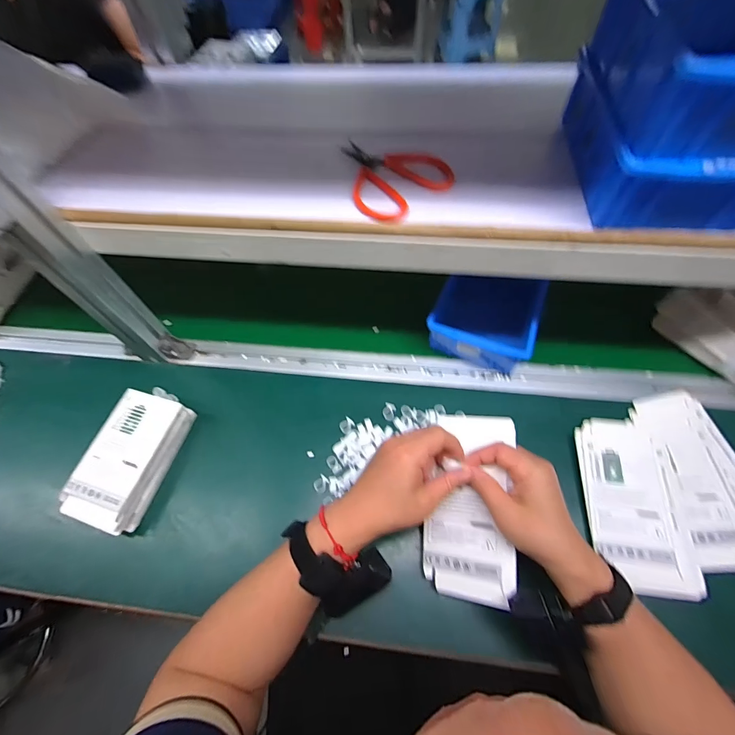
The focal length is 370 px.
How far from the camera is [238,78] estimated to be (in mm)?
526

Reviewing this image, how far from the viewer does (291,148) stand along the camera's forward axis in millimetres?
595

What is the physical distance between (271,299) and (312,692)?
566mm

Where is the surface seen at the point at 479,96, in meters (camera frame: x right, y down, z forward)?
(0.158, -0.382, 0.516)

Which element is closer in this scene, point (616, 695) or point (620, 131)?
point (620, 131)

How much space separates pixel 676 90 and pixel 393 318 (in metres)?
0.492

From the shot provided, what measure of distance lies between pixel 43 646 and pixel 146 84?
118.0cm

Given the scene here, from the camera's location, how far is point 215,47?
2127mm

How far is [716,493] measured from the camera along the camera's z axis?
16.11 inches

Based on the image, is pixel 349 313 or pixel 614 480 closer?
pixel 614 480

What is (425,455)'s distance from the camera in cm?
32.5

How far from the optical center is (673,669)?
300mm

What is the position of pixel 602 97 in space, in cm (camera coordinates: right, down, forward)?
(20.1, -23.1, 31.3)

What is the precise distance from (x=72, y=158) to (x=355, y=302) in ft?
1.410

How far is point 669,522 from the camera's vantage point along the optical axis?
392 mm

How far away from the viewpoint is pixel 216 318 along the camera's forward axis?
62.3 cm

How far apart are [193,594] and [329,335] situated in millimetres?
450

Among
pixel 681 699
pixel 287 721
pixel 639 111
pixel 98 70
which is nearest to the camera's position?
pixel 639 111

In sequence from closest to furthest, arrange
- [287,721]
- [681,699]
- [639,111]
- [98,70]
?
[639,111], [681,699], [287,721], [98,70]

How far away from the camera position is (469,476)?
0.350 metres

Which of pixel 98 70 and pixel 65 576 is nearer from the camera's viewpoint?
pixel 65 576

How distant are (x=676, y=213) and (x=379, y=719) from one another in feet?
1.954

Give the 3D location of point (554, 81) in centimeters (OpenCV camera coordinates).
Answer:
(23.2, -35.5, 45.4)
